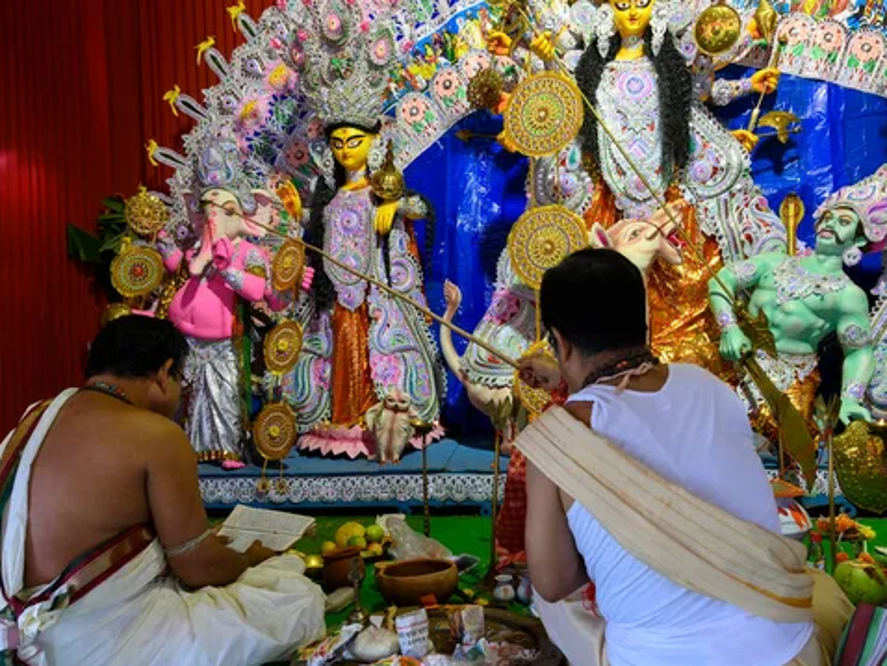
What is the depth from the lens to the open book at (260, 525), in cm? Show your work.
Opposite edges: (221, 524), (303, 536)
Physical span across the line of sight ≈ 31.0 cm
Span in pixels = √((303 − 221)² + (536 − 524)²) = 83 px
Focal length ≈ 790 px
Distance = focal length × physical span / span in pixels = 790 × 31.0 / 83 = 295.1 cm
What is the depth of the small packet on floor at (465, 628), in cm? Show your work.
Opposite edges: (468, 604), (468, 647)
Physical span across the line of sight ≈ 12.5 cm
Span in pixels = 647 − 604 = 43 px
Distance = focal length × physical span / span in pixels = 790 × 12.5 / 43 = 229.7 cm
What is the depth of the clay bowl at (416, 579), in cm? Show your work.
Opposite edges: (377, 586), (459, 577)
Physical span across the line of sight ≈ 27.6 cm
Span in pixels = √((459 − 377)² + (586 − 577)²) = 82 px
Distance = focal length × physical span / span in pixels = 790 × 27.6 / 82 = 265.9 cm
